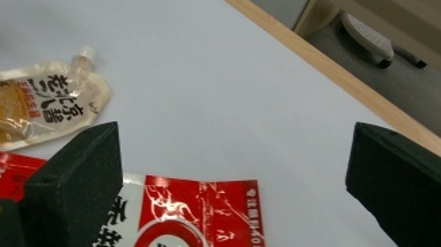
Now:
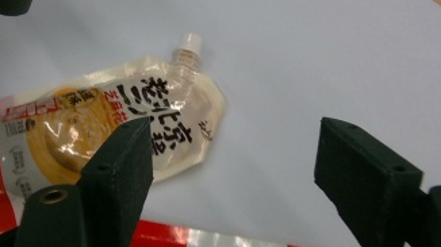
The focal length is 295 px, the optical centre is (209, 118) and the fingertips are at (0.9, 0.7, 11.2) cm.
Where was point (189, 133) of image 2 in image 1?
[81, 110]
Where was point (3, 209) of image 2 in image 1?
out of view
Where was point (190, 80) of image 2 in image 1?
[85, 77]
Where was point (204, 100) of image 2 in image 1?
[95, 89]
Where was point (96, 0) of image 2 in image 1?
[14, 21]
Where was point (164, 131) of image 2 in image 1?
[63, 108]
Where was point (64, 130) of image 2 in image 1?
out of view
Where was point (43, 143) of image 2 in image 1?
out of view
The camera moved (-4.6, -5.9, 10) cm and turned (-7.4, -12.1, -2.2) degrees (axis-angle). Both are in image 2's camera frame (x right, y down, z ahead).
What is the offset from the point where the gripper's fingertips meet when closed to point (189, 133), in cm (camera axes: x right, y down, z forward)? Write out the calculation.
Match in image 1: (81, 110)
Lens distortion: small
Without the rotation = (81, 110) rotated by (7.4, 12.1, 2.2) degrees = (150, 70)
Shift in y = 70 - 133 = -63 px
Pixels from centre = 70 - 118 = -48 px
Depth = (focal length × move down - pixels from centre × move ahead) / shift = (295 × (-5.9) - (-48) × 10) / (-63) = (-1740.5 - (-480)) / (-63) = -1260.5 / (-63) = 20.0 cm
Right of the camera = (x - centre x) × depth / focal length = (189 - 209) × 20.0 / 295 = -1.4 cm
Down from the camera = (y - centre y) × depth / focal length = (133 - 118) × 20.0 / 295 = 1.0 cm
From the fingertips = (right, down, depth) - fingertips = (-1.4, 1.0, 20.0) - (0.9, 0.7, 11.2) = (-2.3, 0.3, 8.8) cm
Between the fingers? no
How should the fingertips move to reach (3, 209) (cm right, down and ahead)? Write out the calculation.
Match in image 1: out of view, so can't triangulate
Depth by eye ≈ 15.0 cm
Right of the camera = (x - centre x) × depth / focal length = (3 - 209) × 15.0 / 295 = -10.5 cm
Down from the camera = (y - centre y) × depth / focal length = (209 - 118) × 15.0 / 295 = 4.6 cm
From the fingertips = (right, down, depth) - fingertips = (-10.5, 4.6, 15.0) - (0.9, 0.7, 11.2) = (-11.4, 3.9, 3.8) cm
Between the fingers? no
